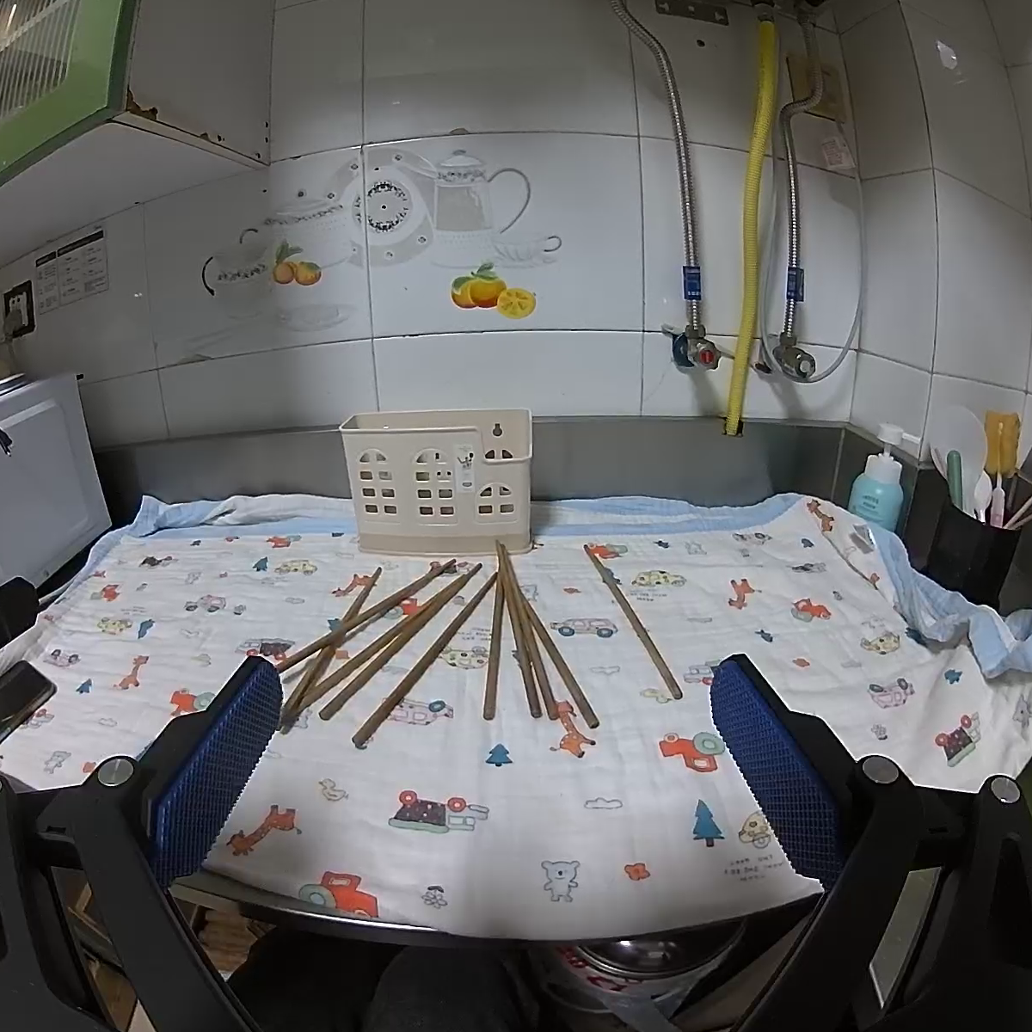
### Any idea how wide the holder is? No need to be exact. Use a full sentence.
The true width of the holder is 19 cm.

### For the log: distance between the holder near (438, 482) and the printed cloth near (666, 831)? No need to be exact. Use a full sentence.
A straight line from the holder to the printed cloth would be 39 cm long.

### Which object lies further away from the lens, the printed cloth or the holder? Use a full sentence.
Looking at the printed cloth and the holder, the one further back is the holder.

